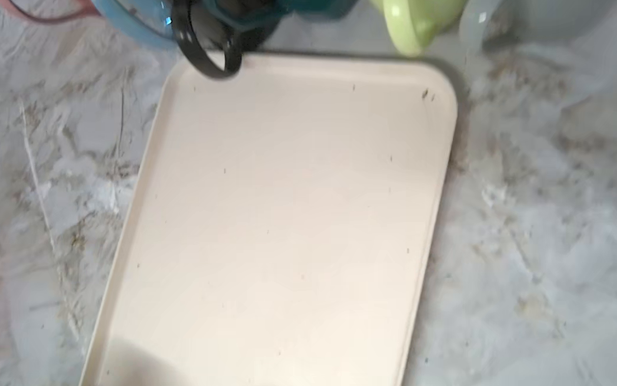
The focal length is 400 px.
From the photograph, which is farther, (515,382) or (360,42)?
(360,42)

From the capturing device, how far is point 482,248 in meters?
0.241

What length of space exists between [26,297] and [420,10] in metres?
0.461

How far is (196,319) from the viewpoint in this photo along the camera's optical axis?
329 mm

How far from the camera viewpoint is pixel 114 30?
45.8 centimetres

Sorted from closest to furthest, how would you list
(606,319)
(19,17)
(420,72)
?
(606,319), (420,72), (19,17)

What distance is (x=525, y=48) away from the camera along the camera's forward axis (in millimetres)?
251

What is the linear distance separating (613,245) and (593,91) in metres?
0.088

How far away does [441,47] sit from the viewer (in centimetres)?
27.8

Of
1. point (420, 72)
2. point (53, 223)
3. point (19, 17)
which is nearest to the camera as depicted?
point (420, 72)

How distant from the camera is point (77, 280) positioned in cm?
40.8

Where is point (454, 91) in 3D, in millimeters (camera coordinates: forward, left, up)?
(268, -102, 66)

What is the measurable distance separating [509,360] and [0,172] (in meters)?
0.572

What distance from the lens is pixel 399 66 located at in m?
0.277

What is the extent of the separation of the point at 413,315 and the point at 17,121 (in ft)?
1.688

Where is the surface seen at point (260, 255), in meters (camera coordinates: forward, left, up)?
(0.313, 0.036, -0.046)

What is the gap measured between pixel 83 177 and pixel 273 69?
238mm

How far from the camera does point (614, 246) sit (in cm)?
20.9

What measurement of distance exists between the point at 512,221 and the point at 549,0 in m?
0.116

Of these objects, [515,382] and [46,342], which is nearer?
[515,382]

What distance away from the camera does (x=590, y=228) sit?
21.6cm

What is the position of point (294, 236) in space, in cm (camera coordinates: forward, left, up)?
(30.2, 0.9, -3.1)
